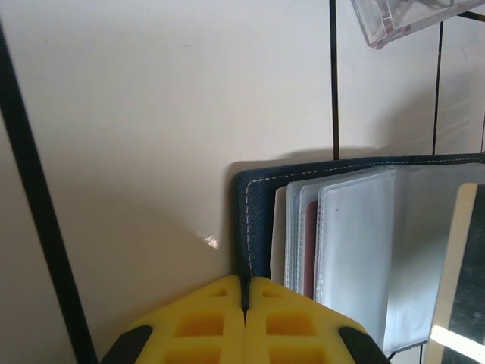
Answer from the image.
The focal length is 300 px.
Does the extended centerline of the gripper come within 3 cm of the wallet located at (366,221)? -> No.
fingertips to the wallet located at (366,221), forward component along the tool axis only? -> 25 mm.
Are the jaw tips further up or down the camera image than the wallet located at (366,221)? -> Down.
